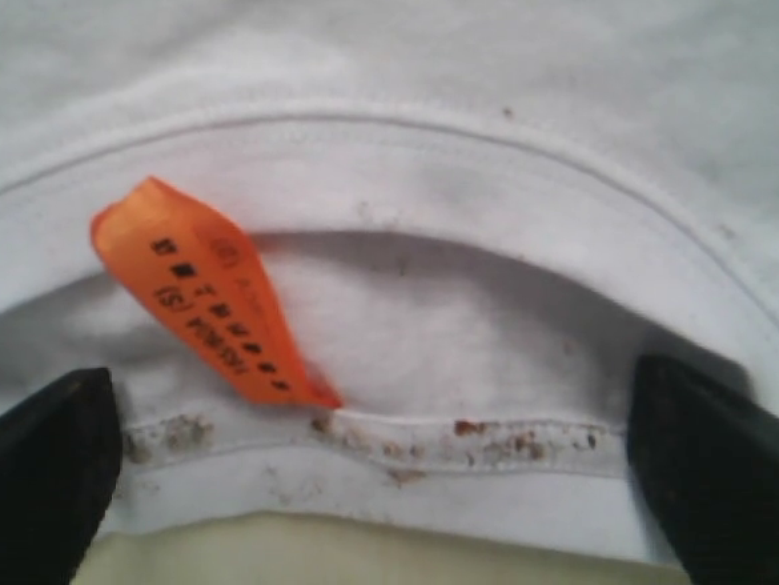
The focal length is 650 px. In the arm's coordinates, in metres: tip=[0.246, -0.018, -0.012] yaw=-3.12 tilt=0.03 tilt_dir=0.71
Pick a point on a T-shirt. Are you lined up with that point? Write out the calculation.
T-shirt: at (504, 165)
Spot straight below the gripper: (375, 391)
Error right in the image ≈ 0.021 m
Error up in the image ≈ 0.044 m
Image right, in the arm's axes = (cos(yaw), sin(yaw)) = (cos(-3.12), sin(-3.12)) = (-1.000, -0.022)
Image up, in the arm's axes = (-sin(yaw), cos(yaw)) = (0.022, -1.000)
Move = error right × image right + error up × image up = 0.021 × (-1.000, -0.022) + 0.044 × (0.022, -1.000) = (-0.020, -0.044) m
Goal = tip + move = (0.246, -0.018) + (-0.020, -0.044) = (0.226, -0.062) m
Length of the move = √((-0.020)² + (-0.044)²) = 0.048 m
Lined up (within 0.02 m)? 0.048 ≥ 0.02, so no
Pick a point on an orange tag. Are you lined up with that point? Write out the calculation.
Orange tag: at (211, 252)
Spot straight below the gripper: (375, 391)
Error right in the image ≈ -0.027 m
Error up in the image ≈ 0.033 m
Image right, in the arm's axes = (cos(yaw), sin(yaw)) = (cos(-3.12), sin(-3.12)) = (-1.000, -0.022)
Image up, in the arm's axes = (-sin(yaw), cos(yaw)) = (0.022, -1.000)
Move = error right × image right + error up × image up = -0.027 × (-1.000, -0.022) + 0.033 × (0.022, -1.000) = (0.028, -0.032) m
Goal = tip + move = (0.246, -0.018) + (0.028, -0.032) = (0.274, -0.050) m
Length of the move = √(0.028² + (-0.032)²) = 0.043 m
Lined up (within 0.02 m)? 0.043 ≥ 0.02, so no
